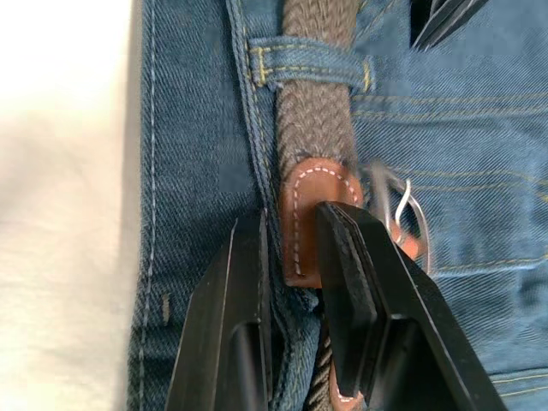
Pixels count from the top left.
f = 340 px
How far does the spot at (55, 181) sit from the spot at (138, 283) in cm?
About 3.5cm.
5cm — is the spot at (260, 83) closer than that to the camera? Write 1 for yes and 0 for no.
0
Find the depth of the spot at (288, 259). Report lengths in cm.
About 9.6cm.
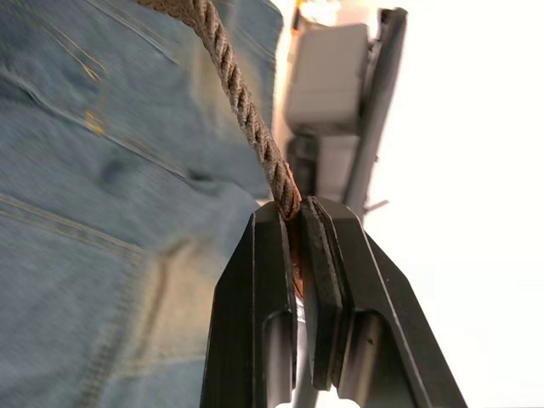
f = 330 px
How far does the spot at (94, 138) sit from the spot at (104, 56) in cm?
About 5.4cm.
44cm — is the spot at (94, 138) closer than that to the camera? Write 1 for yes and 0 for no.
1
Find the depth of the spot at (302, 204). Report lengths in cm.
About 8.5cm.
